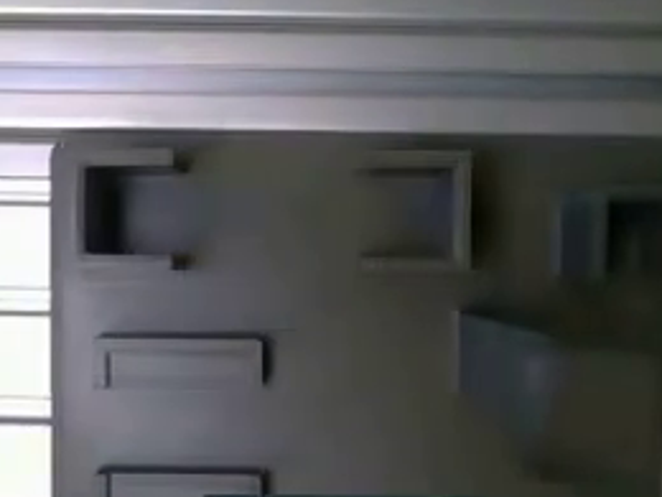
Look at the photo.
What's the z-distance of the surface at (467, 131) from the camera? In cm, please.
36.2 cm
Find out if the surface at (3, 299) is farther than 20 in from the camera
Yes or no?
no
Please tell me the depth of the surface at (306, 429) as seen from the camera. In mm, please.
354 mm
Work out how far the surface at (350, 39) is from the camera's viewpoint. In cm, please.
36.1 cm
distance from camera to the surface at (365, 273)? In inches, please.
14.0 in
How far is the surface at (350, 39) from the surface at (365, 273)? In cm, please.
8.2 cm
